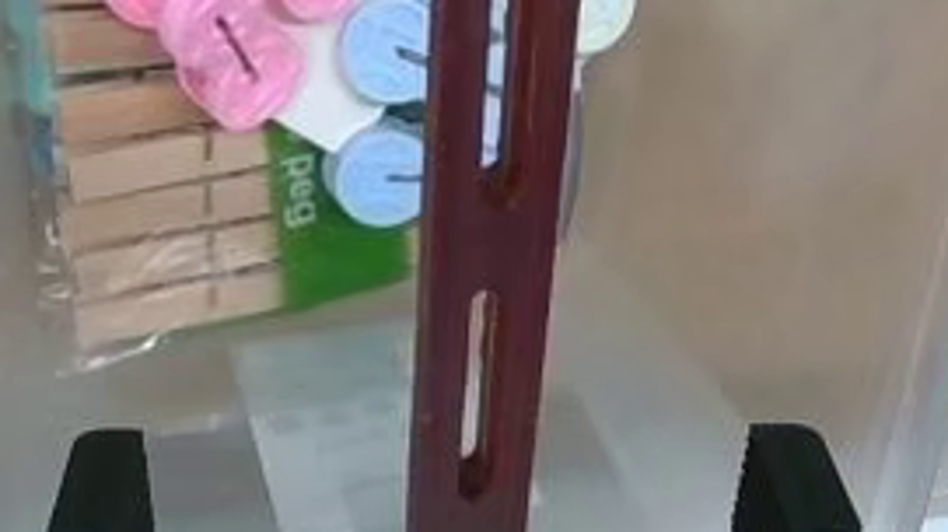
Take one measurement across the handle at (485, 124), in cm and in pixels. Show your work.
Real span ≈ 1.9 cm
Endpoints: (429, 122), (569, 128)
Span in pixels = √((569 - 429)² + (128 - 122)²) = 140 px
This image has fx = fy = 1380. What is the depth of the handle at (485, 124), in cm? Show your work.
Depth = focal length · real span / span in pixels = 1380 · 1.9 / 140 = 18.7 cm
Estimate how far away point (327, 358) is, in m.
0.35
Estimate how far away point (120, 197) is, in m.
0.32
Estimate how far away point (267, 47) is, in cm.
29.5
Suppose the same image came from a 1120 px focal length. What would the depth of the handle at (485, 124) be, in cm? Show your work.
Depth = focal length · real span / span in pixels = 1120 · 1.9 / 140 = 15.2 cm
